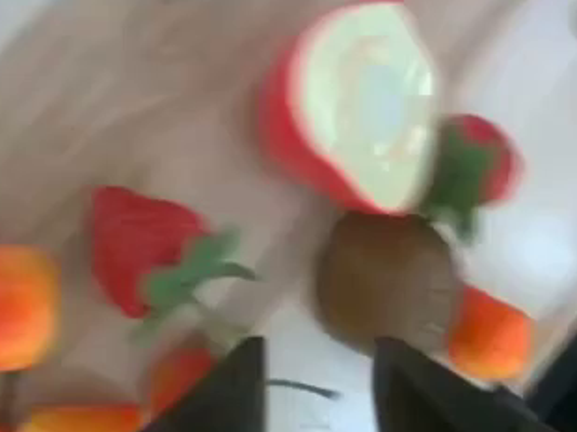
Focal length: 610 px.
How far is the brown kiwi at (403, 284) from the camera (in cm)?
18.3
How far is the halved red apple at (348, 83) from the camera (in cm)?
15.5
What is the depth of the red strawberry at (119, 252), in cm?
15.0
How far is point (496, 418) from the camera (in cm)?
7.3
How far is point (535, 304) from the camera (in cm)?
24.8
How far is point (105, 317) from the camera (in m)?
0.166
